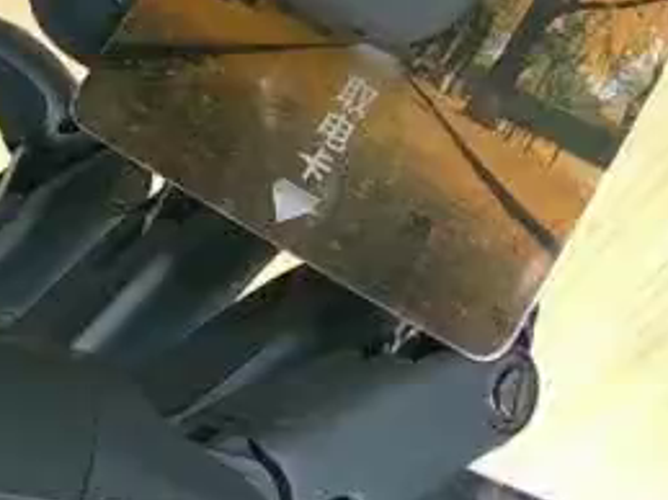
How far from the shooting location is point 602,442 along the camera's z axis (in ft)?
1.395

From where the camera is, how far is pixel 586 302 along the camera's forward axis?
383 millimetres

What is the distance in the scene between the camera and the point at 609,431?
42.2 centimetres

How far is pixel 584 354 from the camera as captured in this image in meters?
0.398
